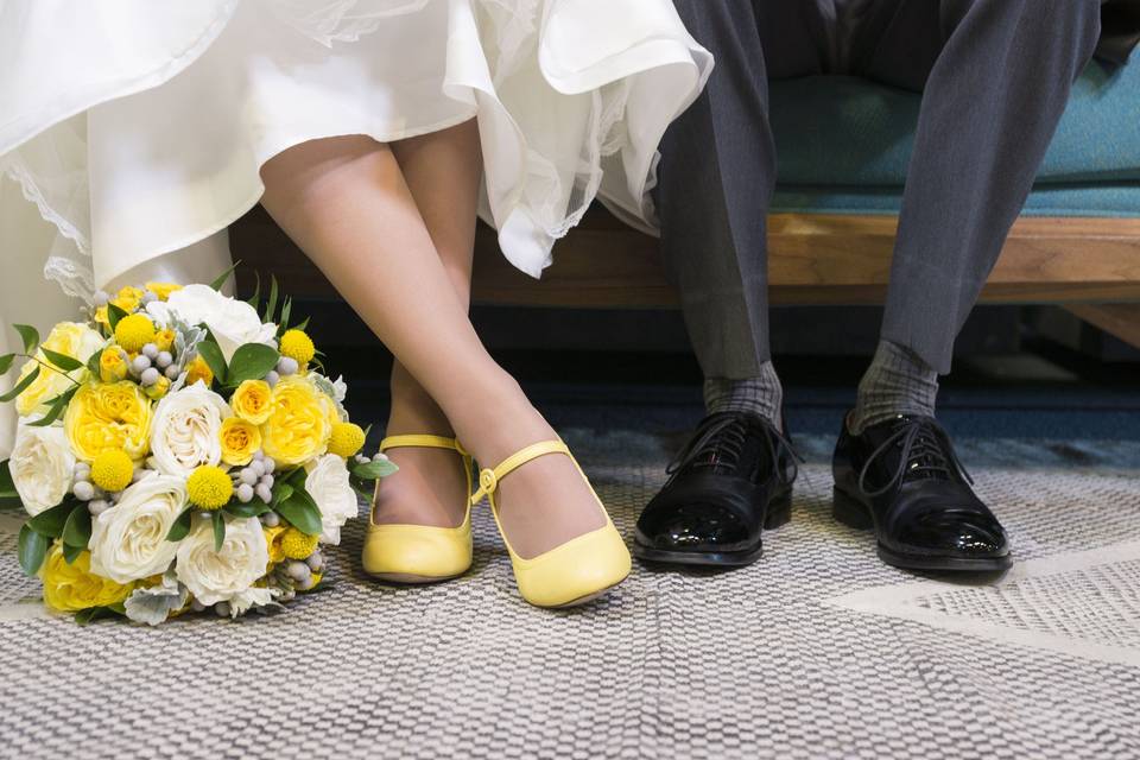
**Give me the depth of the yellow shoe seen at (565,559). (Unit: cm) Return JSON.**
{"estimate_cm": 116}

**Report the point-to-point distance between the shoe sole seen at (910,562) and the black dress shoe seen at (914,499). (Unit: cm) Return JSON.**
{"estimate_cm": 5}

**The black dress shoe seen at (914,499) — depth (cm)? Return JSON.**
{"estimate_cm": 129}

**Compute the depth of the shoelace seen at (732,447) in camera coordinates. (Unit: cm) Return JSON.**
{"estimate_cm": 134}

**Camera distance of the shoe sole seen at (910,562) (cm)? Return JSON.**
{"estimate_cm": 127}

**What depth does the camera see the spot at pixel (139,128) at (cm)? Return JSON.**
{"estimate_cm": 124}

**how far away is the gray patterned sock seen at (894,387) from the camera in this shot
(Unit: cm) Return JSON.**
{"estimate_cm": 138}

